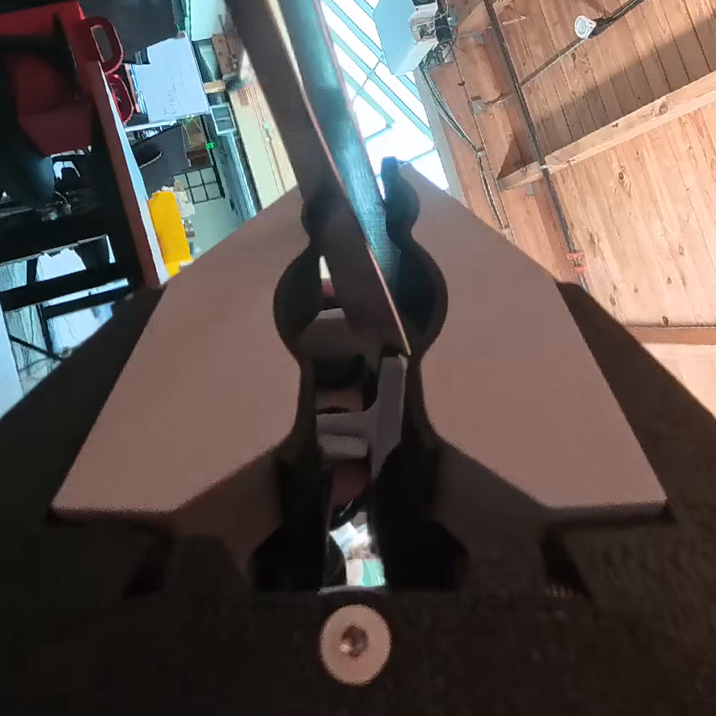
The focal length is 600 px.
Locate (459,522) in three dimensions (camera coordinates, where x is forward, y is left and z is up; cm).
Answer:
(7.8, -1.2, -1.8)

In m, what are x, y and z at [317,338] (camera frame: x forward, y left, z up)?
(0.221, 0.014, 0.010)

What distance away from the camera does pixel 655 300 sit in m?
3.734

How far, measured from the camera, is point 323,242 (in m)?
0.113

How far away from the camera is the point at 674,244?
3.374 m

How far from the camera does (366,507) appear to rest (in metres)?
0.246

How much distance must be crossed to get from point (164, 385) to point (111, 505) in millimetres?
16

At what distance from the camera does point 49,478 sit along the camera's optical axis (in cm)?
7.2

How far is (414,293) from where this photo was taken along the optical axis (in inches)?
4.30

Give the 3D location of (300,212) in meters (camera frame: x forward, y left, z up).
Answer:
(0.109, 0.011, 0.028)

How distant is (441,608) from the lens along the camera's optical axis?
0.191ft

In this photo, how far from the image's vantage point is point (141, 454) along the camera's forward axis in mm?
74

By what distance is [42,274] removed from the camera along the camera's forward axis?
10.772 feet
